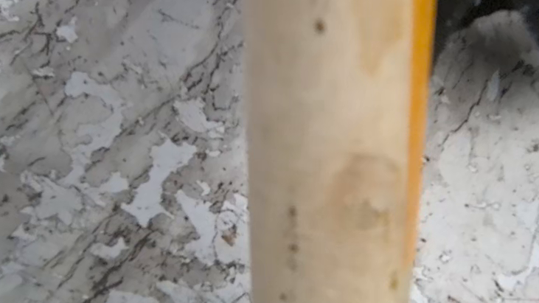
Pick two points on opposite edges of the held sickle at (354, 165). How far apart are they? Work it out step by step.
Physical span ≈ 1.8 cm
Opposite edges: (248, 165), (421, 165)
Apparent span = 421 − 248 = 173 px
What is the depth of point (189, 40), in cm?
16.4
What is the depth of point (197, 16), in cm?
16.7
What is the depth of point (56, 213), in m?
0.140
